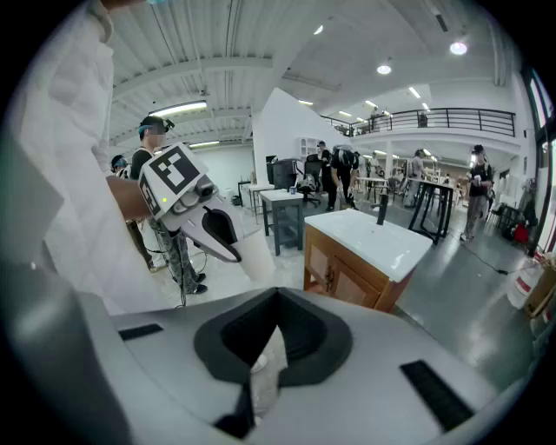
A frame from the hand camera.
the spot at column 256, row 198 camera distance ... 10 feet
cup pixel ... column 257, row 257
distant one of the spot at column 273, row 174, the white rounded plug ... Not in frame
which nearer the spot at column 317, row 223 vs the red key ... Not in the image
